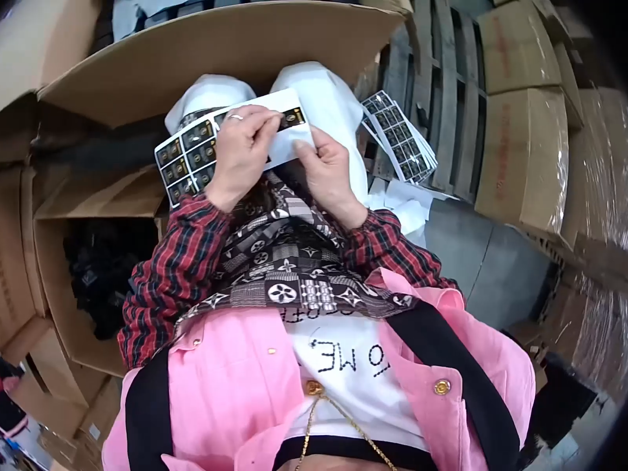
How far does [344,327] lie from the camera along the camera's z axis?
0.18 metres

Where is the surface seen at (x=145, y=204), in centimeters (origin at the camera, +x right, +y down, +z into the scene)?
(-41.8, -8.4, 49.7)

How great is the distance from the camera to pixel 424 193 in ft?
2.78

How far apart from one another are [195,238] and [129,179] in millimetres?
497

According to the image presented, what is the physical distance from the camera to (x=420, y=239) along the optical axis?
0.89 meters

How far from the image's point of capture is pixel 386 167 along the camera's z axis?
705 millimetres

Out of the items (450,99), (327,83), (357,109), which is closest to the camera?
(327,83)

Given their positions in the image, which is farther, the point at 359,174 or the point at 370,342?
the point at 359,174

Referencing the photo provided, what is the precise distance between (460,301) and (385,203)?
0.65 m

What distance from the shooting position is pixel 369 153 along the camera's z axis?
0.69m

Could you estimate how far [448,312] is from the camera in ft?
0.60

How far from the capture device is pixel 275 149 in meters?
0.29

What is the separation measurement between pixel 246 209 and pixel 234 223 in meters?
0.03

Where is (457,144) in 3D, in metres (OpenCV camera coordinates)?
(0.541, -0.341, 0.740)

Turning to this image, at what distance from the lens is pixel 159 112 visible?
1.199 feet

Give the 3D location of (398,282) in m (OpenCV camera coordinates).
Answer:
(0.086, 0.046, 0.231)

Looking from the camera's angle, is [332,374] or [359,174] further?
[359,174]

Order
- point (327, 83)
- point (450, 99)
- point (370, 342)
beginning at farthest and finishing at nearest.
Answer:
point (450, 99) > point (327, 83) > point (370, 342)

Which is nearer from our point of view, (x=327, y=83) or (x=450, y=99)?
(x=327, y=83)

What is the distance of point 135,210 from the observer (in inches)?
18.93

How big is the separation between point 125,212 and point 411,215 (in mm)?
909

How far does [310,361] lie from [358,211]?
187 mm

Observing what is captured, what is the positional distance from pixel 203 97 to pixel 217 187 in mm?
153
